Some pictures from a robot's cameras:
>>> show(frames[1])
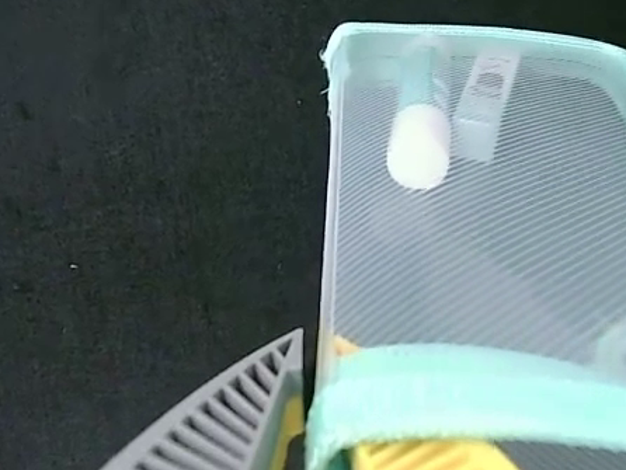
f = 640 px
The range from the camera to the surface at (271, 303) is twenty-seven centimetres.
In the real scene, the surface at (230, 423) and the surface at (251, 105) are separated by nineteen centimetres, point to point.
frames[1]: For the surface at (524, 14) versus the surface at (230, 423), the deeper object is the surface at (524, 14).
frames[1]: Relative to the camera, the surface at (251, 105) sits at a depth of twenty-seven centimetres.
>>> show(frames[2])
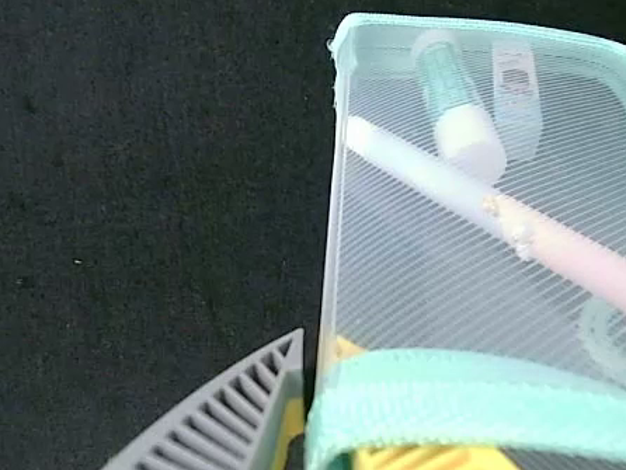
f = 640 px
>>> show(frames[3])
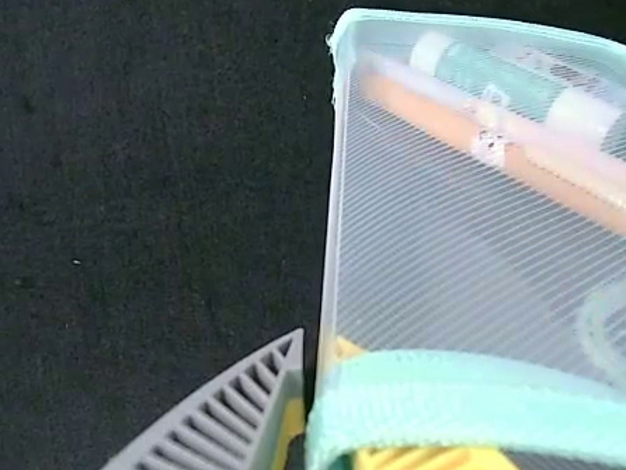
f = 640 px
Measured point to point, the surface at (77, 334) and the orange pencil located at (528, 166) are nineteen centimetres apart.
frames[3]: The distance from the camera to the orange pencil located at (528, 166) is twenty-two centimetres.
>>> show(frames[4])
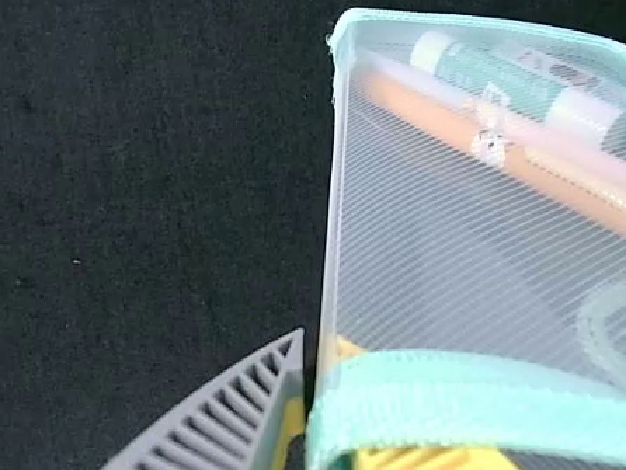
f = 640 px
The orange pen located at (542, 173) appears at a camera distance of twenty-two centimetres.
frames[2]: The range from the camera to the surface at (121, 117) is twenty-eight centimetres.
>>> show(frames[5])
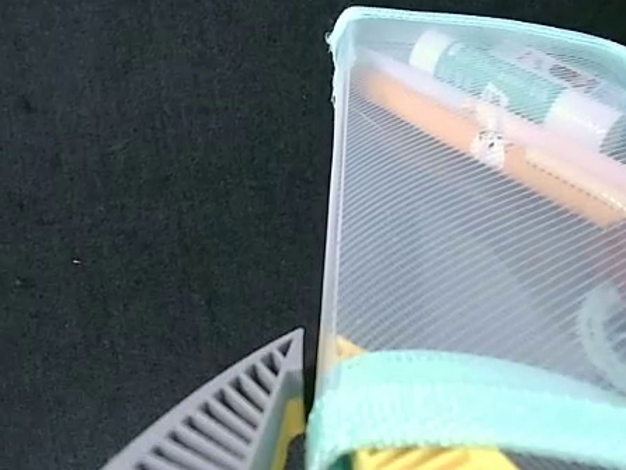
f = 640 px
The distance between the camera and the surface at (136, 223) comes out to twenty-seven centimetres.
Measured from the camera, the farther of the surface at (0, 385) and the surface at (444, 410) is the surface at (0, 385).
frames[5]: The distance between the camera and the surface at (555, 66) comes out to twenty-four centimetres.
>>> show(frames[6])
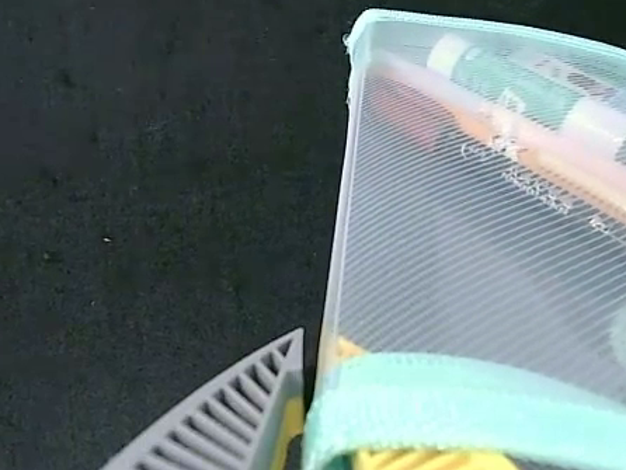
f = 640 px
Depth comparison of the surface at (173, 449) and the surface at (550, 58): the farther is the surface at (550, 58).
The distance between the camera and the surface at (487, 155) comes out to twenty-one centimetres.
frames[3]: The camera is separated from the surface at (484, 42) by twenty-six centimetres.
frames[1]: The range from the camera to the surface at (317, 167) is twenty-seven centimetres.
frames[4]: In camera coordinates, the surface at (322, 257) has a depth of twenty-seven centimetres.
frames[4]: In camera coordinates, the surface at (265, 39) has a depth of twenty-seven centimetres.
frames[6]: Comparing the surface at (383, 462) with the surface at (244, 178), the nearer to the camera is the surface at (383, 462).
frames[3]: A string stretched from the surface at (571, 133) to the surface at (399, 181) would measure seven centimetres.
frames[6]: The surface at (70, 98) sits twenty-eight centimetres from the camera.
